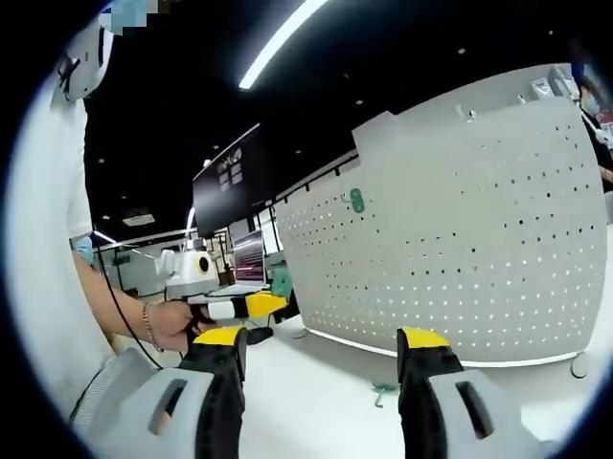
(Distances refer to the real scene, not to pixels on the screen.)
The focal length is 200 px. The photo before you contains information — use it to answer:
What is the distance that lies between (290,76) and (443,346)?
260.8 centimetres

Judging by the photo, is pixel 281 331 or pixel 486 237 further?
pixel 281 331

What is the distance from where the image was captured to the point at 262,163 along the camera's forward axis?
71.0 cm

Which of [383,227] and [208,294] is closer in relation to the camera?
[208,294]

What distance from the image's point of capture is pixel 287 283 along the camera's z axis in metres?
0.24

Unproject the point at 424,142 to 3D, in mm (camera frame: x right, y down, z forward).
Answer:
(1424, -1256, 2239)

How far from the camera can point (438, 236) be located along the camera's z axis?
9.97 inches

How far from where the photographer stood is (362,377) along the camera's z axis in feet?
0.98

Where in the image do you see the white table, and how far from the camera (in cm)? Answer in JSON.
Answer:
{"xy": [316, 392], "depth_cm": 28.1}

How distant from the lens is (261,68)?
1.28 meters

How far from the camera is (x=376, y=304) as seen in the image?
35.7cm

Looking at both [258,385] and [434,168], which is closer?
[434,168]

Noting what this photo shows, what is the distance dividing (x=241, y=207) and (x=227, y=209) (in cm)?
10.9

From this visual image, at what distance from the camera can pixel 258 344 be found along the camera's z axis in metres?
0.52

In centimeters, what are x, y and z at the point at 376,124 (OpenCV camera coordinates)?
(88.8, -168.8, 266.3)

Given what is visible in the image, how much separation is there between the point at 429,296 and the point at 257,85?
8.405 feet

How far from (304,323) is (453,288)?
451 millimetres

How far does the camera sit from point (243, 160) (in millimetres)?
760
